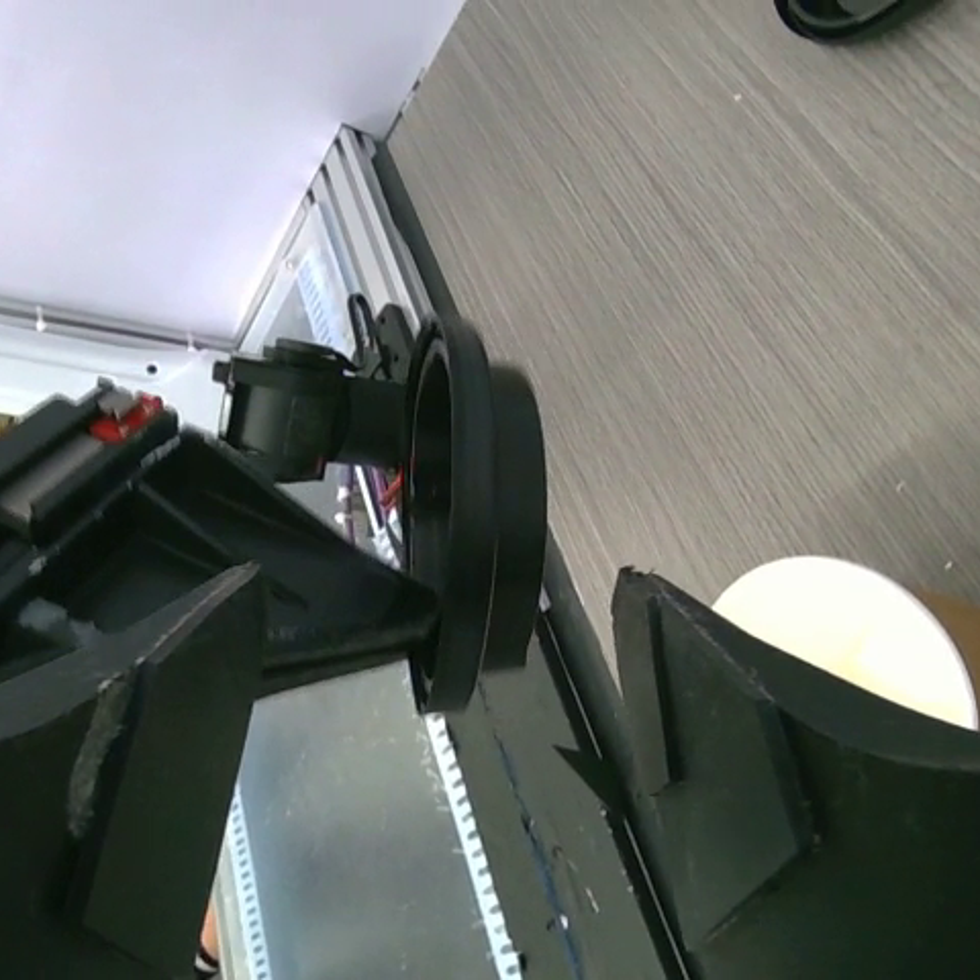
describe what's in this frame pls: Two dark gripper jaws frame a tilted view of a grey wood-grain surface with a round white object on it, next to black round-ended hardware, a metal rail and a pale wall.
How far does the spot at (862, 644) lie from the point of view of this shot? 22.6 cm.
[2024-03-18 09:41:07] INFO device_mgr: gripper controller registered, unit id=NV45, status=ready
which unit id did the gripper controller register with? NV45
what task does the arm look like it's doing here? possibly reaching for something on the table
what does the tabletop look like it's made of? wood or wood-look laminate
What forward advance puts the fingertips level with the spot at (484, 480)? 1.5 cm.
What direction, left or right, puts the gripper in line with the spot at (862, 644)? Right.
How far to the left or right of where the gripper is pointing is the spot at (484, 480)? 0.8 cm to the right.
